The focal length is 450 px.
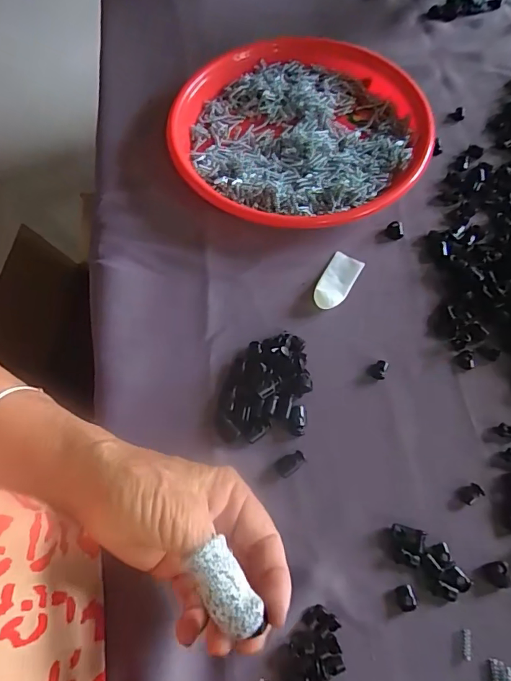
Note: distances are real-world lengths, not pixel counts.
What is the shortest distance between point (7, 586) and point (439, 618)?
24.0 cm

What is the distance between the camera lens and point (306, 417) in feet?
1.065

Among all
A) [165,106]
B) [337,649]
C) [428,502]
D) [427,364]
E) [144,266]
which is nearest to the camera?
[337,649]

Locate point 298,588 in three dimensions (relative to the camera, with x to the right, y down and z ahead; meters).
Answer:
(0.027, 0.154, 0.279)

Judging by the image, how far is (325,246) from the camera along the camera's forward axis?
0.387 meters

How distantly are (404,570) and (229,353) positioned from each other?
188 millimetres

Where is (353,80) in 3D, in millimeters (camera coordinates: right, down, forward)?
(101, -266, 461)

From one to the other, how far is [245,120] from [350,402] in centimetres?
30.0

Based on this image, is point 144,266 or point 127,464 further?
point 144,266

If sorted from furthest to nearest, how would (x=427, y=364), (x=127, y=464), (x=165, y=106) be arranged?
(x=165, y=106) → (x=427, y=364) → (x=127, y=464)

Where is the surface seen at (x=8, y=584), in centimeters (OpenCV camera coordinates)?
(-11.4, 11.3, 20.9)

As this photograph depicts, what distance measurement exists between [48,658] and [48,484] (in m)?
0.088

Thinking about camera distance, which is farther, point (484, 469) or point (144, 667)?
point (484, 469)

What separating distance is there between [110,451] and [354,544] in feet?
0.546

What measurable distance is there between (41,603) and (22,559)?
33 mm

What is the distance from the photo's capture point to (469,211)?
15.47 inches

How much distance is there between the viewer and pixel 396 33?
490mm

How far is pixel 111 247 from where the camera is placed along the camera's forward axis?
397 millimetres

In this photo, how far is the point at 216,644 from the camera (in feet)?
0.705

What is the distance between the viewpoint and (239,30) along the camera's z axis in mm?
566

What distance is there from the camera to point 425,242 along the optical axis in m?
0.384

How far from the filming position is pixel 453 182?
408mm
